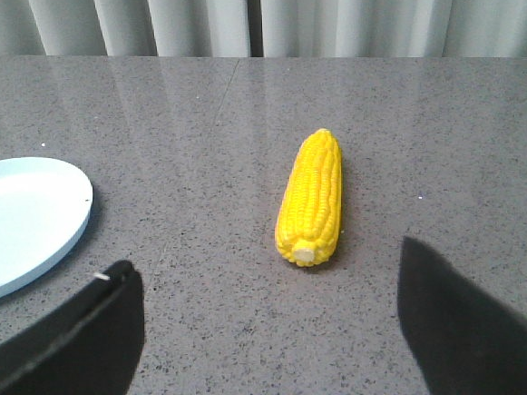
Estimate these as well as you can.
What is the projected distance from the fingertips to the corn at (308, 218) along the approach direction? 21.3 centimetres.
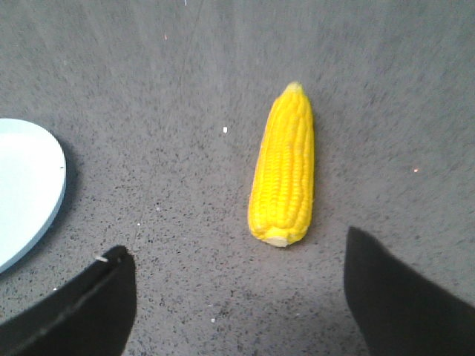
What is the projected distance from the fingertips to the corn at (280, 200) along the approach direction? 15.7 centimetres.
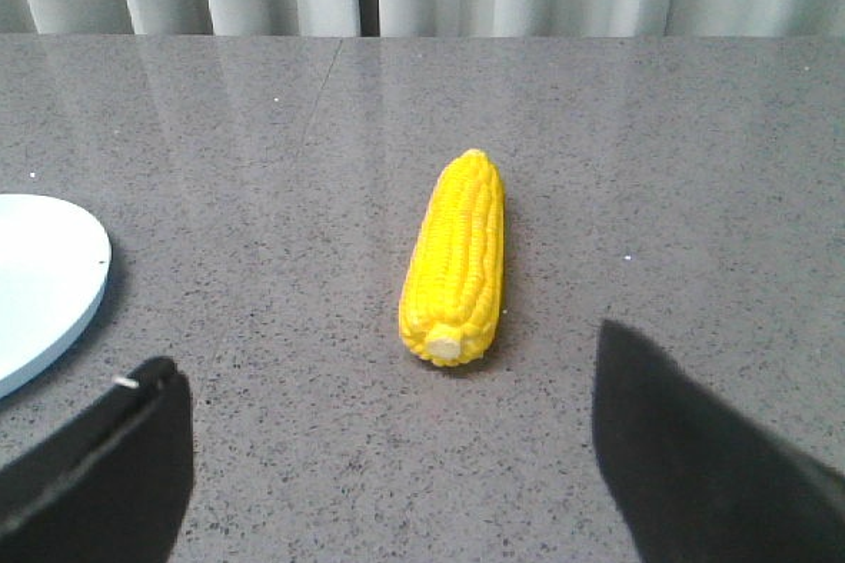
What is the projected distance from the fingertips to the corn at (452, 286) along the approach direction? 21.5 centimetres.
